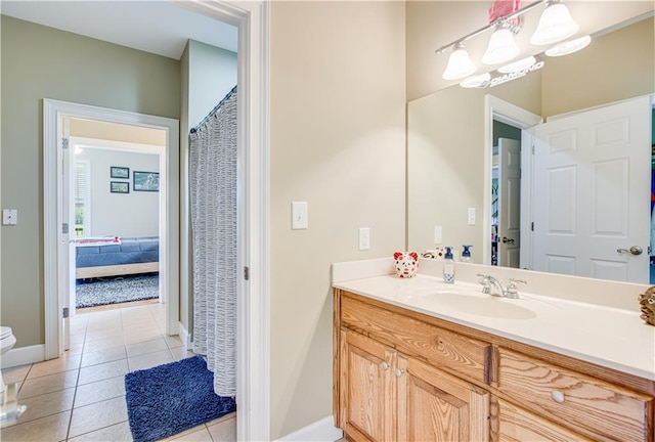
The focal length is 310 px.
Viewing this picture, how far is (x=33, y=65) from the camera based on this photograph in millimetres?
2496

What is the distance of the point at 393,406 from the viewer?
1.28 m

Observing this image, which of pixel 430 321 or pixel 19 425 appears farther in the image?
pixel 19 425

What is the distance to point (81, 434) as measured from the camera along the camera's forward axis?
1.64 metres

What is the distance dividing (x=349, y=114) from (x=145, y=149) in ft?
14.7

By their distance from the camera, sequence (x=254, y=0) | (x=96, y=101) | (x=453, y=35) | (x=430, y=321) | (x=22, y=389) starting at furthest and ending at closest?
1. (x=96, y=101)
2. (x=22, y=389)
3. (x=453, y=35)
4. (x=254, y=0)
5. (x=430, y=321)

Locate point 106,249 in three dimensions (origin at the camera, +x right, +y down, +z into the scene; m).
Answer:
(-3.68, 0.47, 5.10)

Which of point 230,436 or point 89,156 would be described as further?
point 89,156

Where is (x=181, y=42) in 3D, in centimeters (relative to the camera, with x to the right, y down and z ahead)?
(-134, -164, 280)

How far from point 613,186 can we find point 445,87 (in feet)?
3.07

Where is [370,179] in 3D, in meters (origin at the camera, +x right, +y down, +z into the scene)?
(0.25, -0.24, 1.75)

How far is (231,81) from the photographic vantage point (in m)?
3.04

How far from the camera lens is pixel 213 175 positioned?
7.14ft

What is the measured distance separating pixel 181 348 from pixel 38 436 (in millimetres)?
1152

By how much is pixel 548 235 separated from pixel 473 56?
0.97m

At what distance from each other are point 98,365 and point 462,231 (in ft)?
9.38

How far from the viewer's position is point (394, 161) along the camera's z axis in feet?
6.09

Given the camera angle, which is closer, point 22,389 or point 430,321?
point 430,321

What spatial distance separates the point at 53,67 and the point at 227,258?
2.38 m

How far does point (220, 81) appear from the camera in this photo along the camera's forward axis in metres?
2.94

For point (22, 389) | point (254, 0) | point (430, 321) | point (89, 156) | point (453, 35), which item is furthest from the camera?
point (89, 156)

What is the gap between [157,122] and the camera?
117 inches

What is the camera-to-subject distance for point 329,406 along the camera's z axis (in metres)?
1.58
